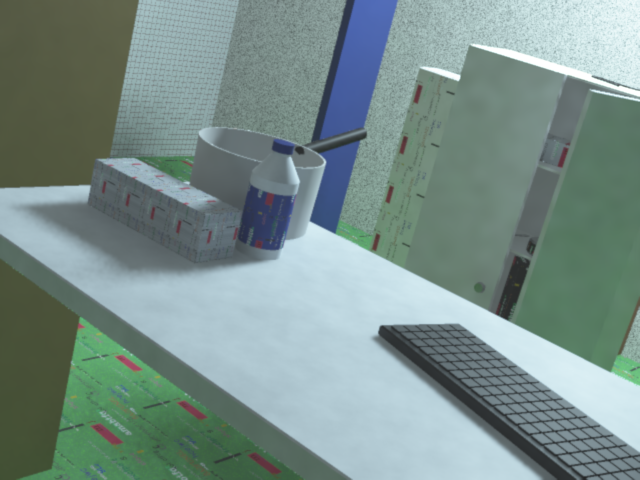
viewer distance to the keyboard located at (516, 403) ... 3.3 ft
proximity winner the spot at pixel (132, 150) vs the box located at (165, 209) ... the box located at (165, 209)
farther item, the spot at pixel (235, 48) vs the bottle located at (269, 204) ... the spot at pixel (235, 48)
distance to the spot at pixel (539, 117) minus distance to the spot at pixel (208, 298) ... 3.5 ft
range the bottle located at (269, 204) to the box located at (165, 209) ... 0.5 ft
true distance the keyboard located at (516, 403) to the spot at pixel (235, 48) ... 13.6 ft
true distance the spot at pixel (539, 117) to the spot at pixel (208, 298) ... 4.2 ft
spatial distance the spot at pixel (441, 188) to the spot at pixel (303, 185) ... 3.4 ft
